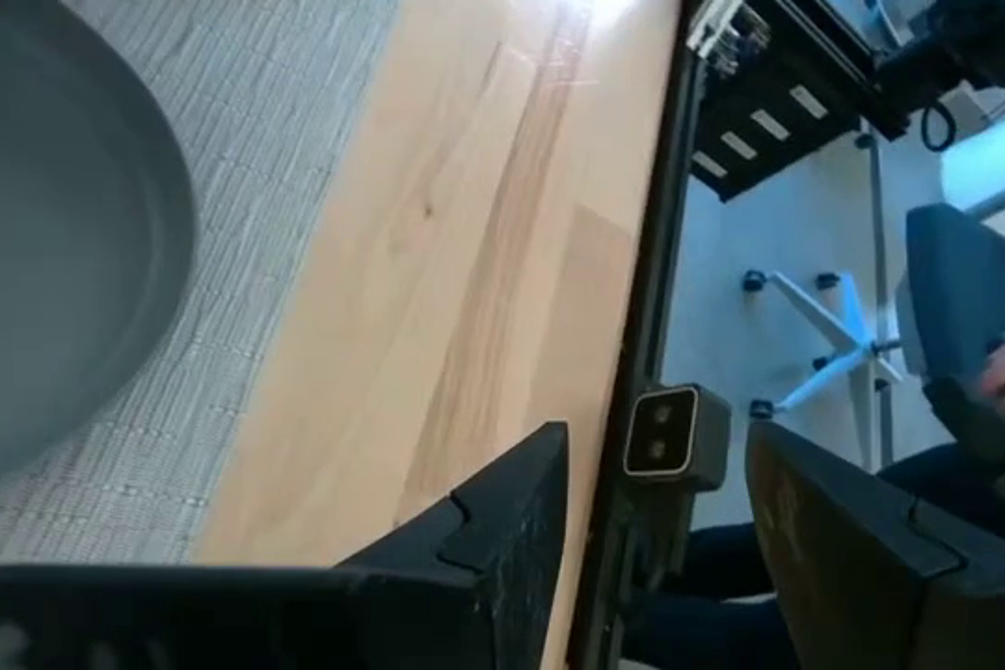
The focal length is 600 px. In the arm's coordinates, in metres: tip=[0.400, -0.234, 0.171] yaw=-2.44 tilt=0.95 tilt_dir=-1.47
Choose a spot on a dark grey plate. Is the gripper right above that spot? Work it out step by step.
Dark grey plate: at (88, 201)
Where the gripper would land: (332, 520)
Error right in the image ≈ -0.104 m
Error up in the image ≈ 0.102 m
Image right, in the arm's axes = (cos(yaw), sin(yaw)) = (cos(-2.44), sin(-2.44)) = (-0.764, -0.645)
Image up, in the arm's axes = (-sin(yaw), cos(yaw)) = (0.645, -0.764)
Move = error right × image right + error up × image up = -0.104 × (-0.764, -0.645) + 0.102 × (0.645, -0.764) = (0.145, -0.011) m
New position = tip + move = (0.400, -0.234) + (0.145, -0.011) = (0.545, -0.245) m
Distance to move = √(0.145² + (-0.011)²) = 0.145 m
Lined up (within 0.02 m)? 0.145 ≥ 0.02, so no
